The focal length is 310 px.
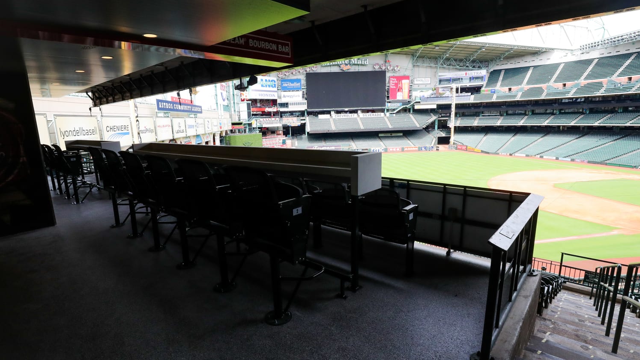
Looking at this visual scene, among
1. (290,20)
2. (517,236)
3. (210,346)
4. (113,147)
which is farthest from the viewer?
(113,147)

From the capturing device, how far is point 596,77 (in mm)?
36931

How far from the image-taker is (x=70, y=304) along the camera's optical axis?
3.03 m

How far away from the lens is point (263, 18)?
2.72 metres

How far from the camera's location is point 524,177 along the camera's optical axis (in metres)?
24.1

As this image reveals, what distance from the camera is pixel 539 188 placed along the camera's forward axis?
20.8 m

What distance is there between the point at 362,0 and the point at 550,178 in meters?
26.6

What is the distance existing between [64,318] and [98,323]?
1.23 ft

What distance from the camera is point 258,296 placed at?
10.2 ft

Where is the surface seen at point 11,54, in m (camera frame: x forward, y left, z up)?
(4.11, 4.04, 1.65)

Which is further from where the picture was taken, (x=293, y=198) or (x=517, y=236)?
(x=293, y=198)

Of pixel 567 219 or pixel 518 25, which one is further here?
pixel 567 219

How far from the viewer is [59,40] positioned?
9.82 feet

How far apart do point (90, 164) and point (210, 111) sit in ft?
58.2

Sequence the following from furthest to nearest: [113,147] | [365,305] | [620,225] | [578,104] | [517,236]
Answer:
[578,104], [620,225], [113,147], [365,305], [517,236]

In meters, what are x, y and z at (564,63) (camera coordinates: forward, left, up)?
(41.42, -32.65, 15.60)

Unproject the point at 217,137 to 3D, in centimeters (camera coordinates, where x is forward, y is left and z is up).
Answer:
(2914, 955, 396)

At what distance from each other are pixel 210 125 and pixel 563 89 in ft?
137

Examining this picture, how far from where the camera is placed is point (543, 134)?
3823 cm

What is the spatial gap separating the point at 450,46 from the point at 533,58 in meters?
14.1

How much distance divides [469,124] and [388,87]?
13771 millimetres

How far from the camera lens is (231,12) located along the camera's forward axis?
254 centimetres

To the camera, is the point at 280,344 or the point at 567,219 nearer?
the point at 280,344
